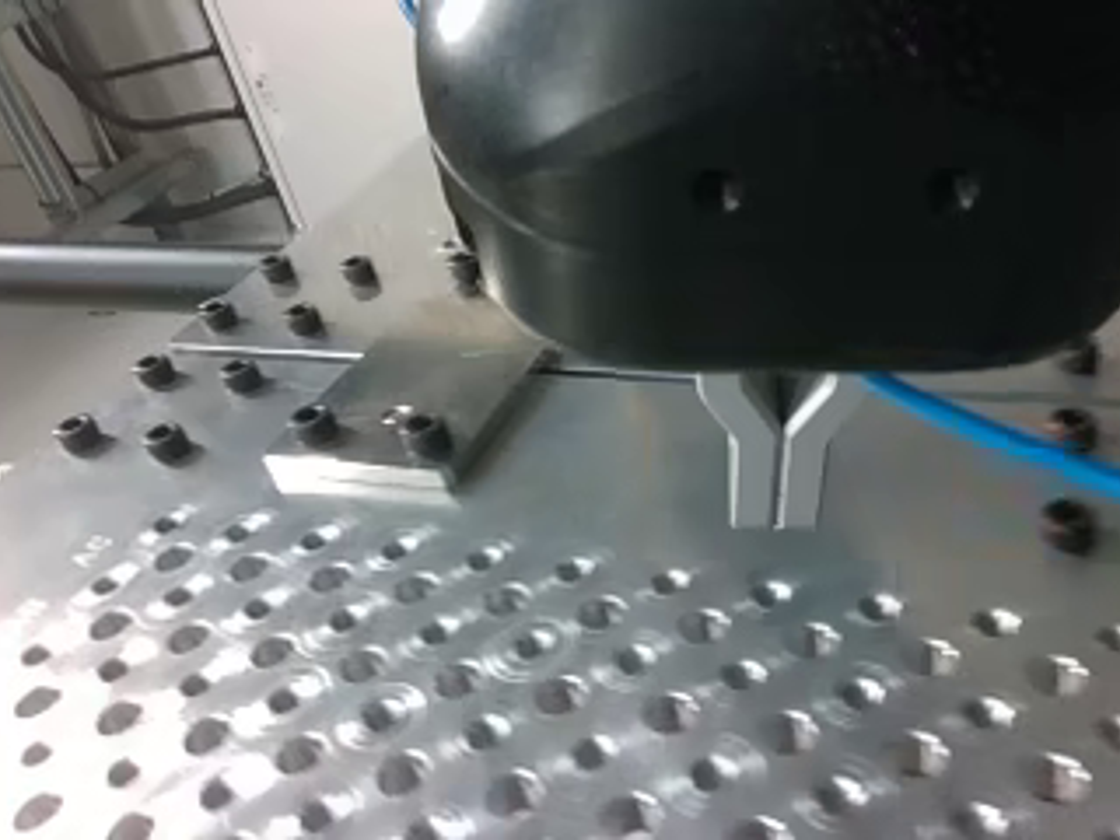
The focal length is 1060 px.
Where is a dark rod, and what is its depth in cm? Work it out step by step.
Location: (1, 271)
Edges: (105, 305), (106, 245)
Span in the image = √((106 - 105)² + (305 - 245)²) = 60 px
Actual span ≈ 2.5 cm
Distance from the camera = focal length × actual span / span in the image = 1060 × 2.5 / 60 = 44.2 cm
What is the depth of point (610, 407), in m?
0.256
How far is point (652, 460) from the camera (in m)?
0.236
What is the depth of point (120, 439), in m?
0.276
